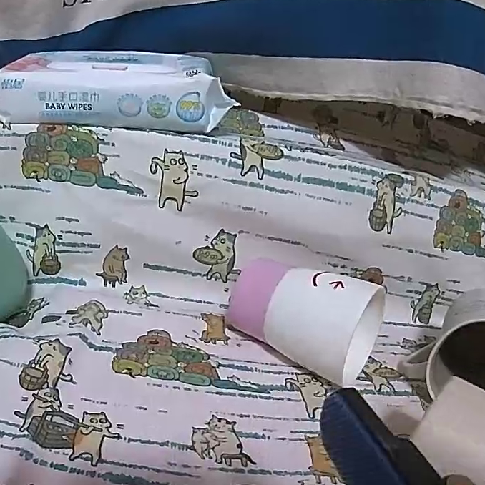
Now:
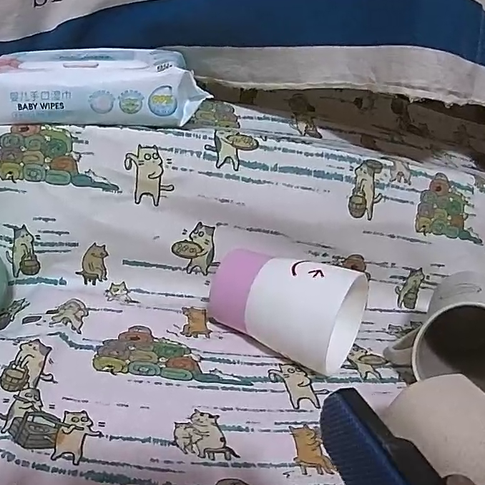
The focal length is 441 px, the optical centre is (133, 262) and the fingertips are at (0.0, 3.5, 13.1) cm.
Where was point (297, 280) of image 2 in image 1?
[317, 291]
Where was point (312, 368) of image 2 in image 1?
[328, 379]
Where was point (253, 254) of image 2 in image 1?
[274, 263]
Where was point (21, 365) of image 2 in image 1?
[40, 364]
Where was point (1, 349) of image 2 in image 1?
[20, 347]
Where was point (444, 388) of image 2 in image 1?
[459, 402]
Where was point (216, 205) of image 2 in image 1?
[239, 213]
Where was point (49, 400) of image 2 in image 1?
[67, 400]
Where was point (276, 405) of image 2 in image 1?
[292, 413]
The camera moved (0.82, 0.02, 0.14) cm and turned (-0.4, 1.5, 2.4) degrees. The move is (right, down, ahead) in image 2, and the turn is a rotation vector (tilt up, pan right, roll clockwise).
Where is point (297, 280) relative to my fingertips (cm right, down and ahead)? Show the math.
Match in image 1: (317, 291)
Lens distortion: too large to triangulate
Estimated depth ≈ 29.0 cm
Right of the camera ≈ 11.4 cm
Down from the camera ≈ 1.3 cm
From the fingertips = (right, down, depth) - fingertips = (11.4, 1.3, 29.0) - (0.0, 3.5, 13.1) = (11.4, -2.2, 15.9) cm
Between the fingers? no
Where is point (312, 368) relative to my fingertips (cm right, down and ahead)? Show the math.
Match in image 1: (328, 379)
Lens distortion: too large to triangulate
Estimated depth ≈ 28.6 cm
Right of the camera ≈ 12.6 cm
Down from the camera ≈ 7.5 cm
From the fingertips = (right, down, depth) - fingertips = (12.6, 7.5, 28.6) - (0.0, 3.5, 13.1) = (12.6, 4.0, 15.5) cm
Between the fingers? no
